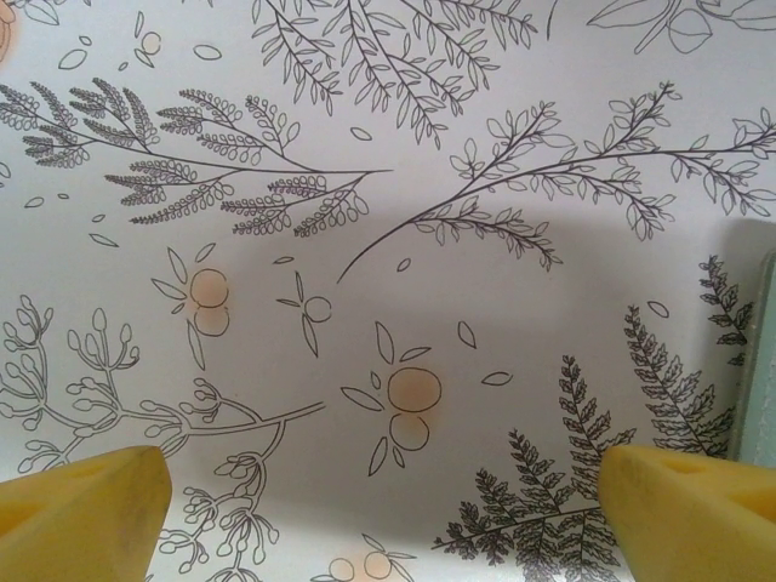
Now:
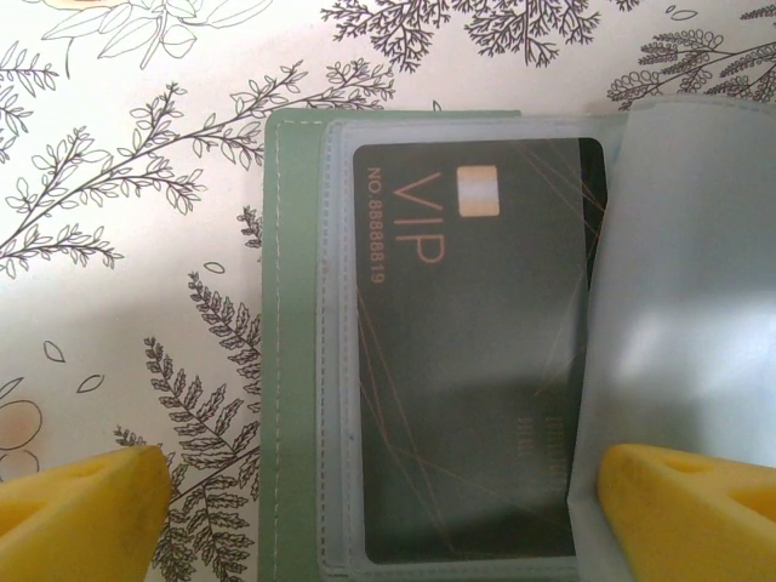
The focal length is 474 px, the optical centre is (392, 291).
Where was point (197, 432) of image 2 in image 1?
[592, 463]
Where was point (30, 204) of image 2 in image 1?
[475, 171]
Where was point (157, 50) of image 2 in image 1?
[659, 35]
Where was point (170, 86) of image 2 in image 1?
[664, 86]
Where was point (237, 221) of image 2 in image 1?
[698, 268]
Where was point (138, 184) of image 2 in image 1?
[598, 189]
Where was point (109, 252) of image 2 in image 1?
[548, 253]
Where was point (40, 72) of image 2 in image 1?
[517, 21]
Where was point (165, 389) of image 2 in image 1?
[571, 412]
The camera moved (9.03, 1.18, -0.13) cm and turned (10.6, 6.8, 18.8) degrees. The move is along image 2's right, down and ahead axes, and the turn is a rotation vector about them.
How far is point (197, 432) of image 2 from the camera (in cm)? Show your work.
Same point in image 1: (592, 463)
Lens distortion: small
With the camera's turn undone = (592, 463) rotated by (-10.6, -6.8, -18.8) degrees = (601, 488)
Disparity in x = 601 − 197 = 404 px
Pixels from centre = 601 − 392 = 209 px
Depth = (focal length × move right − pixels from centre × move ahead) / disparity = (474 × 9.03 − 209 × (-0.13)) / 404 = (4280.22 − (-27.17)) / 404 = 4307.39 / 404 = 10.7 cm
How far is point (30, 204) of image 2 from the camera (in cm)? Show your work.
Same point in image 1: (475, 171)
Lens distortion: small
With the camera's turn undone = (475, 171) rotated by (-10.6, -6.8, -18.8) degrees = (390, 250)
Disparity in x = 390 − 30 = 360 px
Pixels from centre = 390 − 392 = -2 px
Depth = (focal length × move right − pixels from centre × move ahead) / disparity = (474 × 9.03 − (-2) × (-0.13)) / 360 = (4280.22 − 0.26) / 360 = 4279.96 / 360 = 11.9 cm
